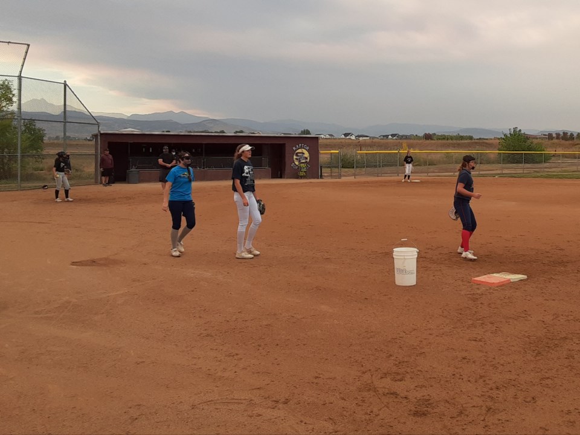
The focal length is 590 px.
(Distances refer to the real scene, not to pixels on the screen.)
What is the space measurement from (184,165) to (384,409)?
6701 millimetres

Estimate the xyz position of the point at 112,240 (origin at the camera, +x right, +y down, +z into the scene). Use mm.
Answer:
(-3661, 466, 12094)

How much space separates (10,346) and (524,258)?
26.4 ft

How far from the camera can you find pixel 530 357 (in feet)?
17.5

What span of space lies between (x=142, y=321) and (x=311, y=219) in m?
9.52

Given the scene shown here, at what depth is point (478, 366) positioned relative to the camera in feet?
16.7

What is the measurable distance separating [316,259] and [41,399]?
605 cm

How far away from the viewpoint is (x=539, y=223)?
14625 mm

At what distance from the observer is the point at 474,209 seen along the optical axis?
1794 cm

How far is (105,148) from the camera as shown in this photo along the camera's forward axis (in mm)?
30750

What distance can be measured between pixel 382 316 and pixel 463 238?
13.3 ft

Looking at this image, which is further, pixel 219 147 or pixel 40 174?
pixel 219 147

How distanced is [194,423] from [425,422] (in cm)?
161

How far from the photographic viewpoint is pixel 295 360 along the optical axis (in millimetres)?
5293

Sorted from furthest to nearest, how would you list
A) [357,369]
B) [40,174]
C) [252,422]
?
1. [40,174]
2. [357,369]
3. [252,422]

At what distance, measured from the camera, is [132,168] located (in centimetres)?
3244

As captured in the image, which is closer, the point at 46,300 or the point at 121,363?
the point at 121,363

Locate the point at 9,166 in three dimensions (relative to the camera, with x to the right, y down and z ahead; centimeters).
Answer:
(-1260, -229, 2639)

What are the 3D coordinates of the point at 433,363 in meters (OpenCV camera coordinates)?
(1.26, 1.29, 5.18)

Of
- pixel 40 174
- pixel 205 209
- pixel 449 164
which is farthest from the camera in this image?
pixel 449 164

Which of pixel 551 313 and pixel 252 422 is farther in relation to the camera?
pixel 551 313

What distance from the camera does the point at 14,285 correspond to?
8.05 metres

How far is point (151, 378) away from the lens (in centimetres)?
489
